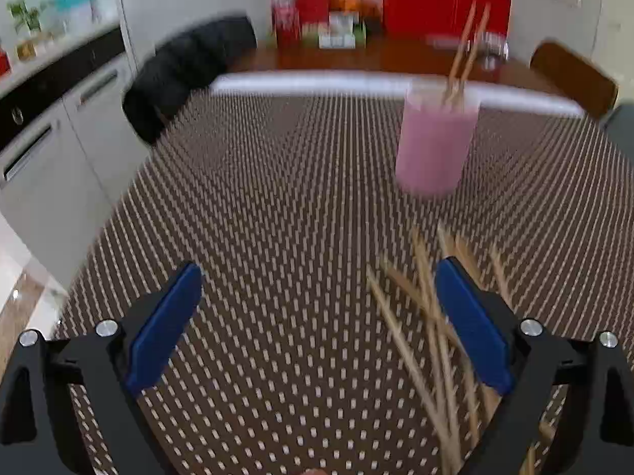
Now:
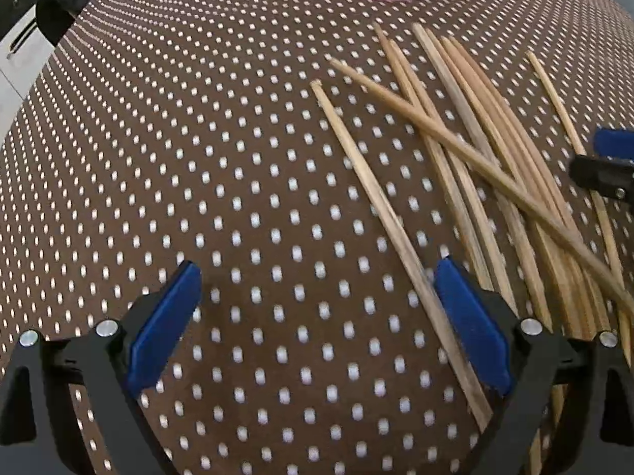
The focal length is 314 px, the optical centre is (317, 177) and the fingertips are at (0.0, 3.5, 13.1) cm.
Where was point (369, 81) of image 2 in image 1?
[399, 277]
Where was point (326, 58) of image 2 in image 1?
[373, 252]
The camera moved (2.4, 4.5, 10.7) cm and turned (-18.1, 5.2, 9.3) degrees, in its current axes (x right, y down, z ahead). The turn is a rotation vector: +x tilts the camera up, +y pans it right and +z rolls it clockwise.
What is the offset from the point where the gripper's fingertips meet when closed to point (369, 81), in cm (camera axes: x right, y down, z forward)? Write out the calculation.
In image 1: (399, 277)
Lens distortion: too large to triangulate
Estimated depth ≈ 16.0 cm
Right of the camera ≈ 2.8 cm
Down from the camera ≈ -5.1 cm
Offset = (right, down, depth) − fingertips = (2.8, -5.1, 16.0) − (0.0, 3.5, 13.1) = (2.8, -8.6, 2.9) cm
Would the fingertips close on that exact spot? no
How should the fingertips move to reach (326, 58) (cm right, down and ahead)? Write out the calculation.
In image 1: (373, 252)
Lens distortion: too large to triangulate
Estimated depth ≈ 18.9 cm
Right of the camera ≈ 0.5 cm
Down from the camera ≈ -7.6 cm
Offset = (right, down, depth) − fingertips = (0.5, -7.6, 18.9) − (0.0, 3.5, 13.1) = (0.5, -11.1, 5.8) cm
Would the fingertips close on that exact spot? no
